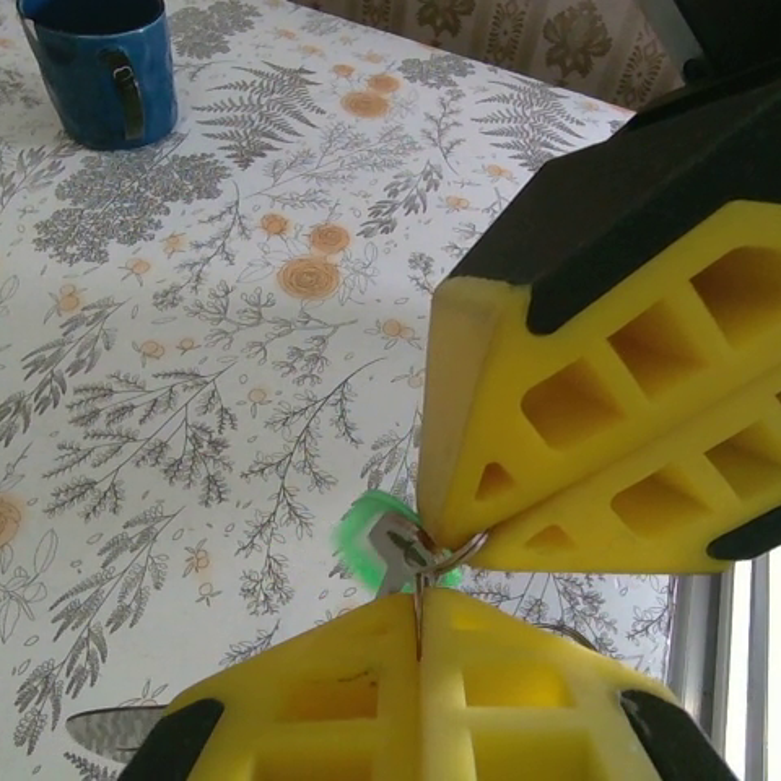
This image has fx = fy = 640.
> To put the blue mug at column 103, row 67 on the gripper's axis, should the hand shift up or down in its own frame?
Up.
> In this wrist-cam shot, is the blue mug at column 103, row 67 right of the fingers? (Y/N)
N.
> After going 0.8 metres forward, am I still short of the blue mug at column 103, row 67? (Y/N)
N.
